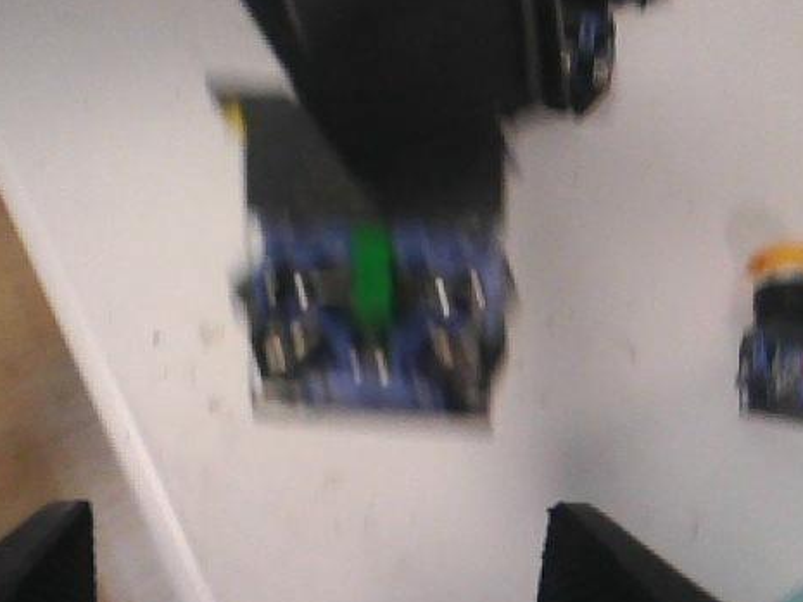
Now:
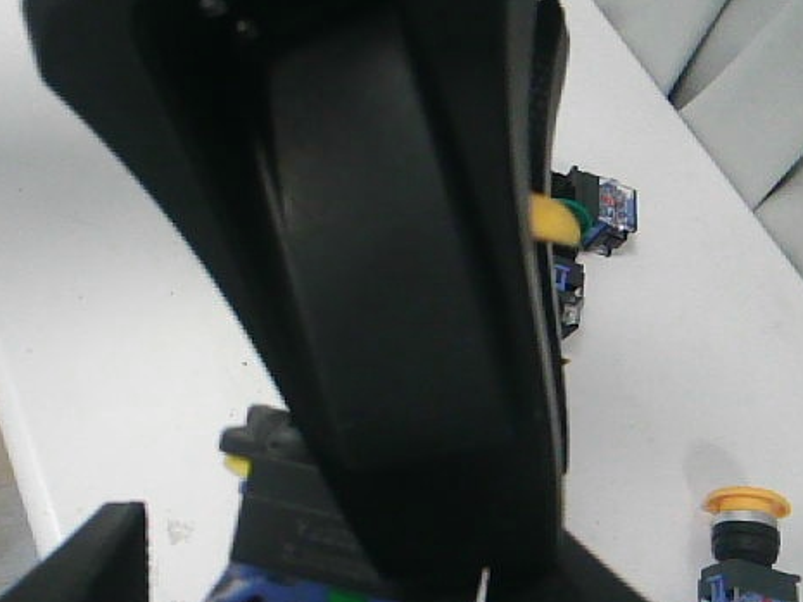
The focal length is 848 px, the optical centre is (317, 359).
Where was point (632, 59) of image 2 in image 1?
out of view
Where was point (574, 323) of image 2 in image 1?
[604, 81]
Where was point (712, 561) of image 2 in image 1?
[754, 327]
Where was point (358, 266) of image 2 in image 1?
moved
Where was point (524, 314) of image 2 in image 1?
moved
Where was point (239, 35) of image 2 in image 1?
moved
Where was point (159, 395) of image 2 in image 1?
[173, 200]
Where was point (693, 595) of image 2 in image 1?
[734, 362]
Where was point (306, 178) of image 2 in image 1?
moved
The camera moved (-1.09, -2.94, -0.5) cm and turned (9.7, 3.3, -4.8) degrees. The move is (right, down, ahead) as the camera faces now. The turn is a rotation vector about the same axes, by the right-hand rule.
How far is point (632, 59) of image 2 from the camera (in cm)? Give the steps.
In image 1: out of view, so can't triangulate
Estimated depth ~ 58.5 cm
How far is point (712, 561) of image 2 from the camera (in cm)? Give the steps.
In image 1: (754, 327)
Lens distortion: small
Without the rotation = (754, 327) rotated by (-9.7, -3.3, 4.8) degrees = (694, 504)
Disparity in y = 504 - 561 = -57 px
Pixels from centre = 504 - 359 = 145 px
Depth = (focal length * move down - pixels from centre * move ahead) / disparity = (848 * (-2.94) - 145 * (-0.5)) / (-57) = (-2493.12 - (-72.5)) / (-57) = -2420.62 / (-57) = 42.5 cm
